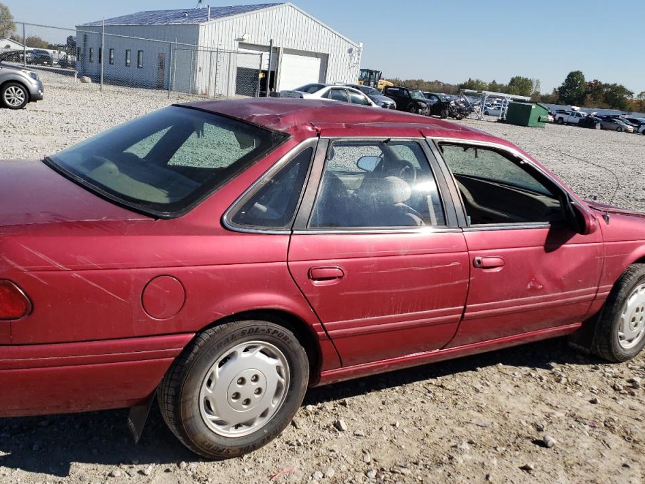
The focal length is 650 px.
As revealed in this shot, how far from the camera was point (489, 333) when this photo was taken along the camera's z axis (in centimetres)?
388

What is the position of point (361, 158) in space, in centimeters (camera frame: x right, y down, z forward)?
(21, -46, 366)

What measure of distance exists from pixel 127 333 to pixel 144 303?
138mm

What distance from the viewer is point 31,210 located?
2.62 meters

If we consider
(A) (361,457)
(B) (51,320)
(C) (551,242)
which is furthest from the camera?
(C) (551,242)

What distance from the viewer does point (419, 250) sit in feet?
11.1

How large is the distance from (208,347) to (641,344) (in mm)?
3550

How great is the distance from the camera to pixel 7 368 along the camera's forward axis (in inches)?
93.7

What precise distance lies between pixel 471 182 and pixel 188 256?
2.79 m

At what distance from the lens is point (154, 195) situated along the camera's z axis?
9.59 feet

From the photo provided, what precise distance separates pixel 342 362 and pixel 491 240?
3.68 ft

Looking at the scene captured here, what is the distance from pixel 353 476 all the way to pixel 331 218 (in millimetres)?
1229

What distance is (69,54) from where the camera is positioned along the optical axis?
172 feet

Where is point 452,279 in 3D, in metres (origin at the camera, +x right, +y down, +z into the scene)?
(0.70, 0.20, 3.52)

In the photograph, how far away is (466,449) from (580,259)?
1519 millimetres

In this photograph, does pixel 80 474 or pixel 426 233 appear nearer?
pixel 80 474

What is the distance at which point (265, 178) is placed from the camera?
2.99m

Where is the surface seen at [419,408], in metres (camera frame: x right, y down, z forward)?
(0.56, 0.97, 3.75)

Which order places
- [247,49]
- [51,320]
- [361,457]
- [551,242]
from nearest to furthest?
[51,320], [361,457], [551,242], [247,49]

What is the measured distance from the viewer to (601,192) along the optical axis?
514 inches

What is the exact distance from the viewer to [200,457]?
301cm

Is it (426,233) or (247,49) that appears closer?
(426,233)
